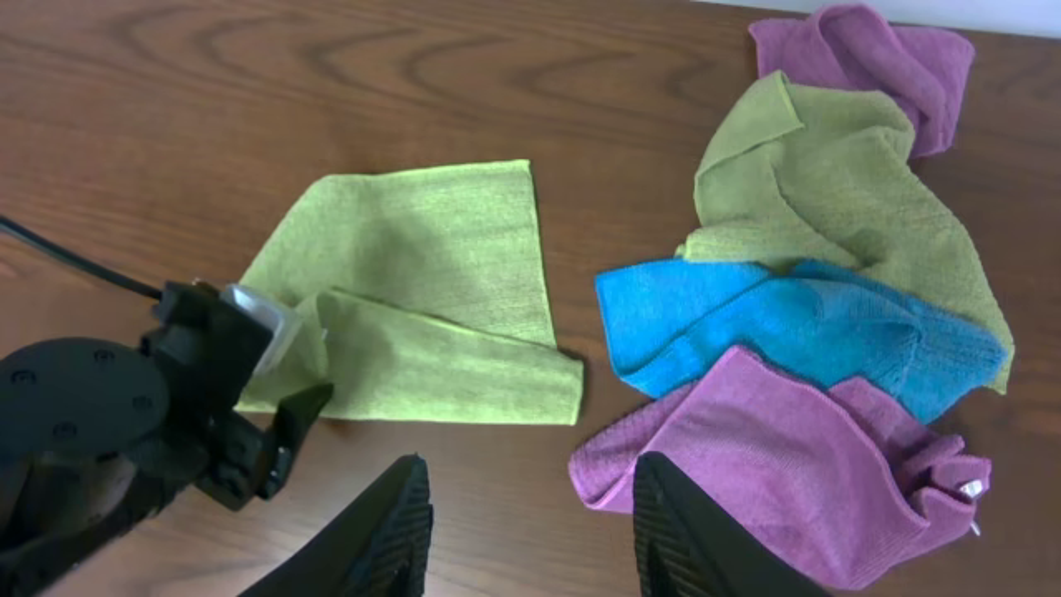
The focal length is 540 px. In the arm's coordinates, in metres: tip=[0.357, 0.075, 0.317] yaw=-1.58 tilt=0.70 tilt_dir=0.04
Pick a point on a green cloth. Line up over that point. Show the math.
Green cloth: pixel (400, 257)
Going straight down, the gripper lands at: (543, 455)
Error right in the picture ~ -0.119 m
Error up in the picture ~ 0.157 m
Picture right, in the arm's axes = (cos(yaw), sin(yaw)) = (cos(-1.58), sin(-1.58)) = (-0.009, -1.000)
Picture up, in the arm's axes = (-sin(yaw), cos(yaw)) = (1.000, -0.009)
Move = error right * picture right + error up * picture up = -0.119 * (-0.009, -1.000) + 0.157 * (1.000, -0.009) = (0.158, 0.118) m
Target = tip + move = (0.357, 0.075) + (0.158, 0.118) = (0.515, 0.193) m
Distance to move = sqrt(0.158**2 + 0.118**2) = 0.197 m
Lined up before the move (within 0.02 m)? 0.197 >= 0.02, so no
